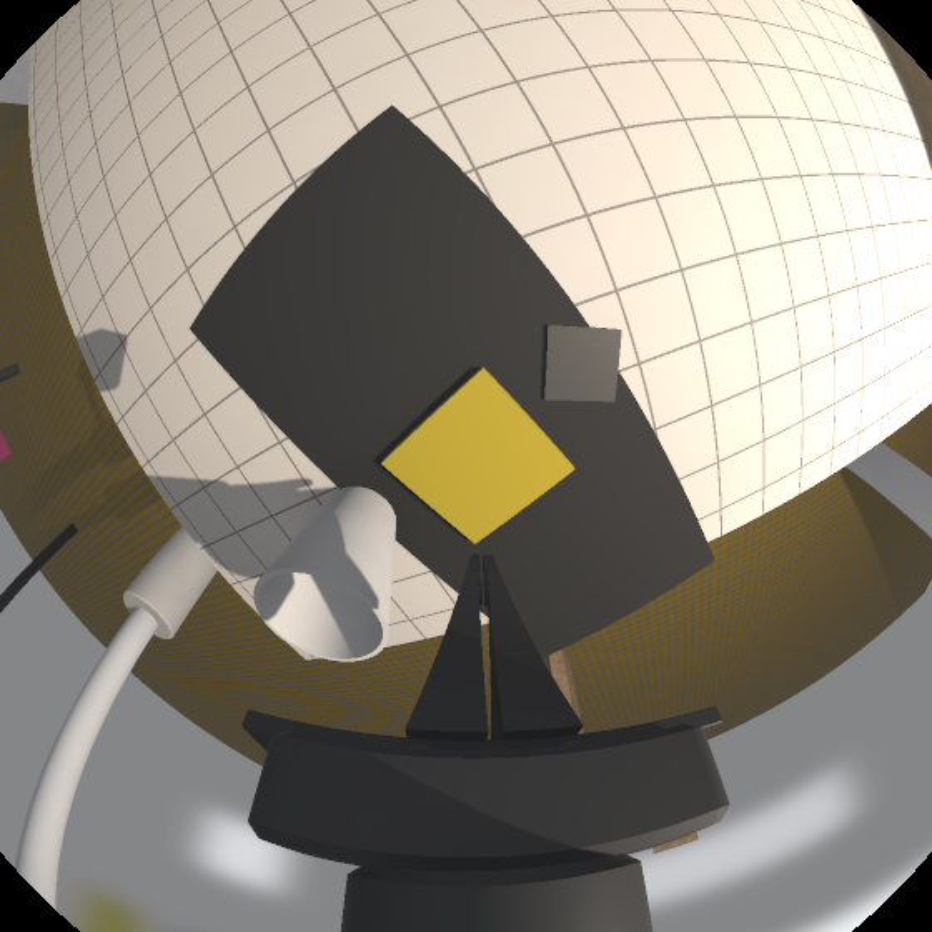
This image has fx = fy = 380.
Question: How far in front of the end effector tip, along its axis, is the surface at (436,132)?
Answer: 0.106 m

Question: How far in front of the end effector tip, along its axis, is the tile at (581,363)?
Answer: 0.102 m

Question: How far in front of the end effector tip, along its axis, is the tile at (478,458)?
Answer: 0.099 m

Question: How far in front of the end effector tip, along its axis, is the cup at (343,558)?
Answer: 0.023 m

